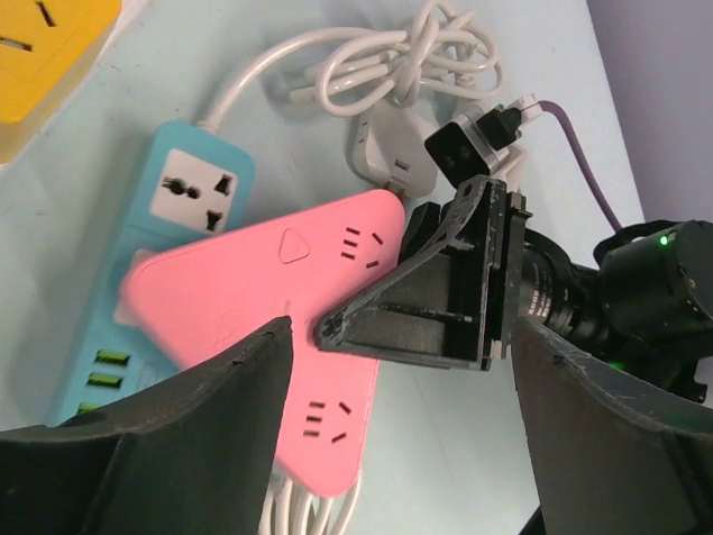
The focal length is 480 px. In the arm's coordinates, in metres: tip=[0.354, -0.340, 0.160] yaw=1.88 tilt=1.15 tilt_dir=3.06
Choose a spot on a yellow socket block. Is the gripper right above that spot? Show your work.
Yellow socket block: at (15, 50)
Where the gripper would land: (229, 334)
Error right in the picture ≈ -0.100 m
Error up in the picture ≈ 0.079 m
Picture right, in the arm's axes = (cos(yaw), sin(yaw)) = (cos(1.88), sin(1.88)) = (-0.304, 0.953)
Picture up, in the arm's axes = (-sin(yaw), cos(yaw)) = (-0.953, -0.304)
Move = error right · picture right + error up · picture up = -0.100 · (-0.304, 0.953) + 0.079 · (-0.953, -0.304) = (-0.045, -0.119) m
New position = tip + move = (0.354, -0.340) + (-0.045, -0.119) = (0.309, -0.459) m
Length of the move = √((-0.045)² + (-0.119)²) = 0.127 m
Lined up (within 0.02 m)? 0.127 ≥ 0.02, so no
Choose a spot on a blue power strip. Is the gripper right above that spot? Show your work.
Blue power strip: at (195, 177)
Where the gripper would land: (229, 334)
Error right in the picture ≈ -0.032 m
Error up in the picture ≈ 0.072 m
Picture right, in the arm's axes = (cos(yaw), sin(yaw)) = (cos(1.88), sin(1.88)) = (-0.304, 0.953)
Picture up, in the arm's axes = (-sin(yaw), cos(yaw)) = (-0.953, -0.304)
Move = error right · picture right + error up · picture up = -0.032 · (-0.304, 0.953) + 0.072 · (-0.953, -0.304) = (-0.059, -0.052) m
New position = tip + move = (0.354, -0.340) + (-0.059, -0.052) = (0.295, -0.392) m
Length of the move = √((-0.059)² + (-0.052)²) = 0.079 m
Lined up (within 0.02 m)? 0.079 ≥ 0.02, so no
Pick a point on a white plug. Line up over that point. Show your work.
White plug: at (391, 160)
Where the gripper would land: (229, 334)
Error right in the picture ≈ 0.094 m
Error up in the picture ≈ 0.114 m
Picture right, in the arm's axes = (cos(yaw), sin(yaw)) = (cos(1.88), sin(1.88)) = (-0.304, 0.953)
Picture up, in the arm's axes = (-sin(yaw), cos(yaw)) = (-0.953, -0.304)
Move = error right · picture right + error up · picture up = 0.094 · (-0.304, 0.953) + 0.114 · (-0.953, -0.304) = (-0.137, 0.055) m
New position = tip + move = (0.354, -0.340) + (-0.137, 0.055) = (0.217, -0.285) m
Length of the move = √((-0.137)² + 0.055²) = 0.148 m
Lined up already (within 0.02 m)? 0.148 ≥ 0.02, so no
